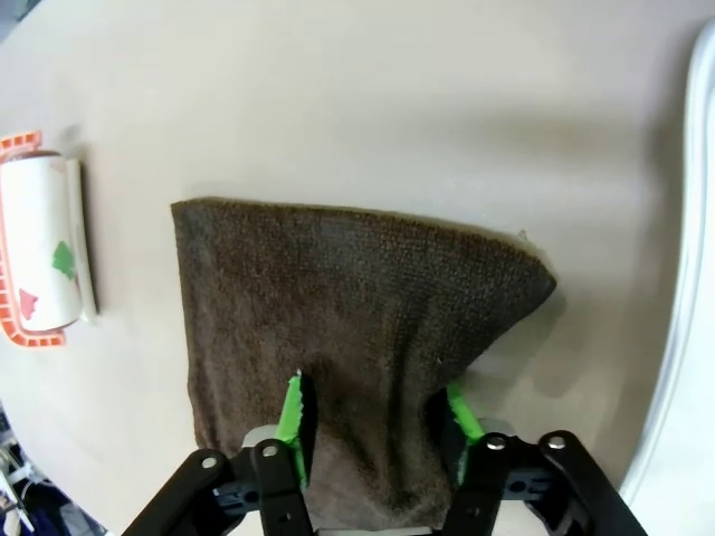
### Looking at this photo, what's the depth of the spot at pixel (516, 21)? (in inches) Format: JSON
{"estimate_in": 4.3}

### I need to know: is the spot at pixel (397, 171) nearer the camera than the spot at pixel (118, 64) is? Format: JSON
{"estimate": true}

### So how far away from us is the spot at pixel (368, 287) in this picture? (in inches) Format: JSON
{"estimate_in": 5.7}

